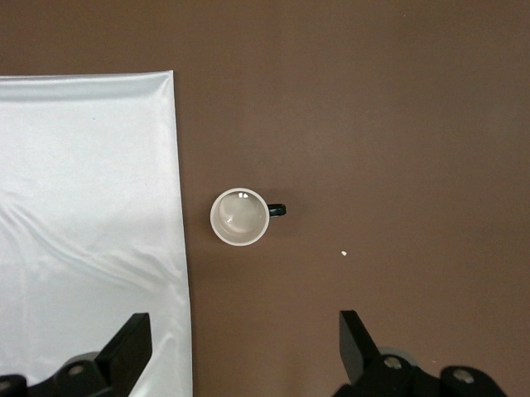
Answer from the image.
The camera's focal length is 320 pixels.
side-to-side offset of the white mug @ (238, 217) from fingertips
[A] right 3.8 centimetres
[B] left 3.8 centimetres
[B] left 3.8 centimetres
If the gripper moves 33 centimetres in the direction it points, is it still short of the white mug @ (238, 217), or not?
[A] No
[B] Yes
[B] Yes
